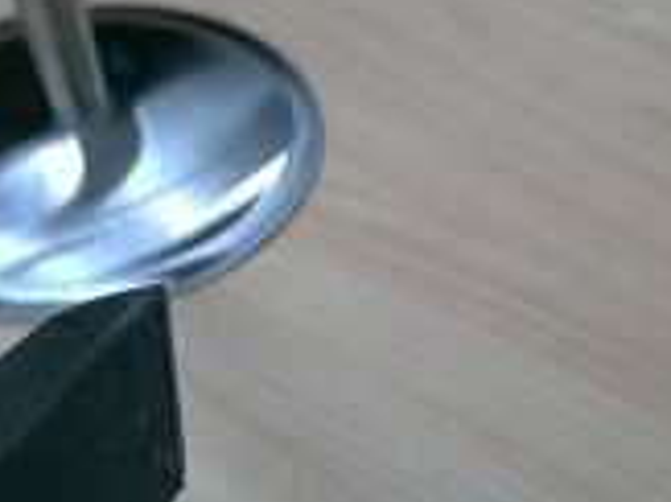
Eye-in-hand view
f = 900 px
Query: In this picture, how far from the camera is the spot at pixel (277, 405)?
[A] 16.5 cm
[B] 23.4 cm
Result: [B] 23.4 cm
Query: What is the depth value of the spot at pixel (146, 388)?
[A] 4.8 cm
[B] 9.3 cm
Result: [B] 9.3 cm
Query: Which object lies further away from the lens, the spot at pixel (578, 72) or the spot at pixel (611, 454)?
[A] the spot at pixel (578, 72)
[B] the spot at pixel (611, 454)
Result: [A] the spot at pixel (578, 72)
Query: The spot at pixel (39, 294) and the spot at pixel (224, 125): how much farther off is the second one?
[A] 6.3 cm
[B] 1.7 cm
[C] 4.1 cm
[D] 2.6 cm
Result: [C] 4.1 cm
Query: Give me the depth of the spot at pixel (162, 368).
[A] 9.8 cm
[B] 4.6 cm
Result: [A] 9.8 cm
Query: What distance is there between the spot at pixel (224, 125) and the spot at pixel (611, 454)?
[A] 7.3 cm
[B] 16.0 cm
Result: [B] 16.0 cm
